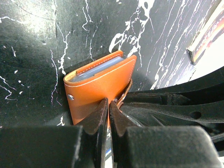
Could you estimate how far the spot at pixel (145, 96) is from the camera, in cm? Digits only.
16.8
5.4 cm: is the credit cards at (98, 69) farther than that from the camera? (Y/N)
Y
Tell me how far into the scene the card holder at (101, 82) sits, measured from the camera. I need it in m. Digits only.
0.123
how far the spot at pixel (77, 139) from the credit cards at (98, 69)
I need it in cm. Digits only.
9.2
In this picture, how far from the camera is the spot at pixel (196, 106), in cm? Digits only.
13.0
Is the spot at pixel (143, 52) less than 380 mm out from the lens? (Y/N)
Y
